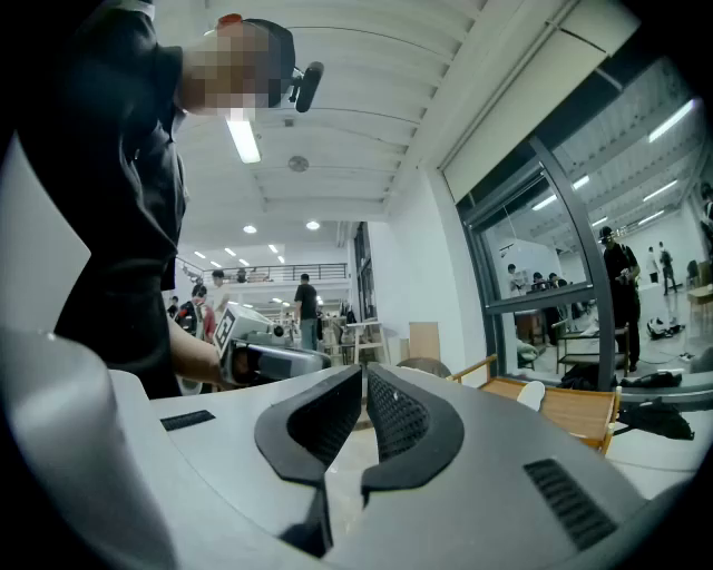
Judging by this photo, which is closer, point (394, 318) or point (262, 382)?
point (262, 382)

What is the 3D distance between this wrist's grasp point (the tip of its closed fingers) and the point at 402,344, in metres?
2.310

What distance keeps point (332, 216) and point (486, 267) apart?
209.2 cm

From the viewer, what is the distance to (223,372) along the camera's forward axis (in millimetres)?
163

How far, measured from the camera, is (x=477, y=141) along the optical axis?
1022 millimetres

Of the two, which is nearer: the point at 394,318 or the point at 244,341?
the point at 244,341

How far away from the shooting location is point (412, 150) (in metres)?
1.576

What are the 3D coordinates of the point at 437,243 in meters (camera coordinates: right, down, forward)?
(0.693, -0.372, 1.480)

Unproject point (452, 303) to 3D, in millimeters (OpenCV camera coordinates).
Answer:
(750, 171, 1307)

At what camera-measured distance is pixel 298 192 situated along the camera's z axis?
2.172 m

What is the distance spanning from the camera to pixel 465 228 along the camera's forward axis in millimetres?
1400

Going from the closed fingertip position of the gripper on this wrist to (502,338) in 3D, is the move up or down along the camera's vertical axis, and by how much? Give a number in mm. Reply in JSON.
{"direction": "down", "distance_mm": 454}

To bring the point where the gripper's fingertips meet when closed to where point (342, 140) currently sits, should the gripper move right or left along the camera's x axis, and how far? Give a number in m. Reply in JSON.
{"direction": "left", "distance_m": 0.213}

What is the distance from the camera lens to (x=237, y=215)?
214.9 cm

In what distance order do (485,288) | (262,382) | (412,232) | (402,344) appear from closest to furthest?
(262,382), (485,288), (412,232), (402,344)

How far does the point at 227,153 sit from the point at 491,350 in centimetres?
332.8

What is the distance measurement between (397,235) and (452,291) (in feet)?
4.301

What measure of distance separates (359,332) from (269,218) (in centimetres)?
221.8

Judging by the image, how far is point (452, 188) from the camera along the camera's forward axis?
4.738 ft

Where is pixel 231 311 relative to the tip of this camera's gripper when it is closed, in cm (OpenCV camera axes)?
(-17.4, -1.4, 8.8)

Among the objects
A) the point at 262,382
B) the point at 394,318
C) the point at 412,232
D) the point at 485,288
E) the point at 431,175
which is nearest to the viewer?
the point at 262,382

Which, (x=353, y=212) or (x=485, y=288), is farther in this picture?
(x=353, y=212)

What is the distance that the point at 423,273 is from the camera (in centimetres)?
173.9

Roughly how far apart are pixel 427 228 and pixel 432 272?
450 millimetres

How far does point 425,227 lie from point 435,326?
3.340 ft

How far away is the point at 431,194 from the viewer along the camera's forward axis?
147.9 centimetres

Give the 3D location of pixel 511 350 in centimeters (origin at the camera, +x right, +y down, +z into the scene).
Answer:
(143.0, 64.7, 124.2)
